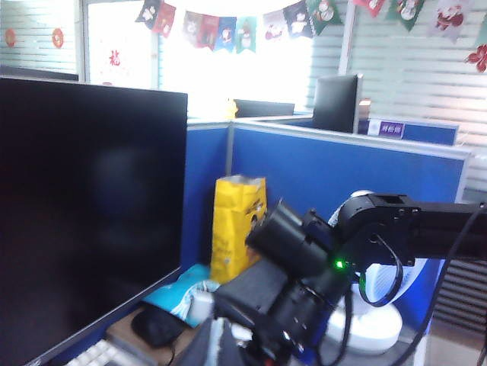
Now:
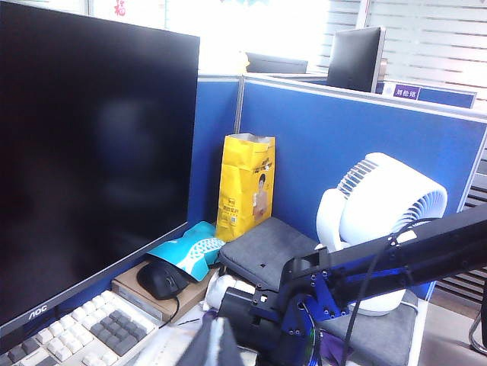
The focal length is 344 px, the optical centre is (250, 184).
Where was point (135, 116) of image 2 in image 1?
[128, 168]
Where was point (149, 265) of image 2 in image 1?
[143, 313]
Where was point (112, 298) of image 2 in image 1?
[106, 349]
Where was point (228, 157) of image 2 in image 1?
[220, 200]
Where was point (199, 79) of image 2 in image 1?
[189, 129]
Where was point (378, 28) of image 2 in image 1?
[355, 76]
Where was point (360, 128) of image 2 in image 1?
[345, 167]
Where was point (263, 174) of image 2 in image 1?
[255, 215]
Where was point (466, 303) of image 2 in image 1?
[468, 335]
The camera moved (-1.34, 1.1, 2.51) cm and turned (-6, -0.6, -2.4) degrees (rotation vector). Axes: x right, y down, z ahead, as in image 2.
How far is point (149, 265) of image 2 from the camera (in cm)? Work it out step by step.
Same point in image 1: (143, 313)
Lens distortion: small
With the camera's turn undone = (143, 313) rotated by (6, 0.6, 2.4) degrees = (146, 269)
Disparity in y = 269 - 265 = 4 px, too small to triangulate
Depth ≈ 76.1 cm
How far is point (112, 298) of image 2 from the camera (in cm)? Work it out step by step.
Same point in image 1: (106, 349)
Lens distortion: small
With the camera's turn undone = (106, 349) rotated by (6, 0.6, 2.4) degrees = (110, 300)
Disparity in x = 110 - 112 = -2 px, too small to triangulate
Depth ≈ 65.4 cm
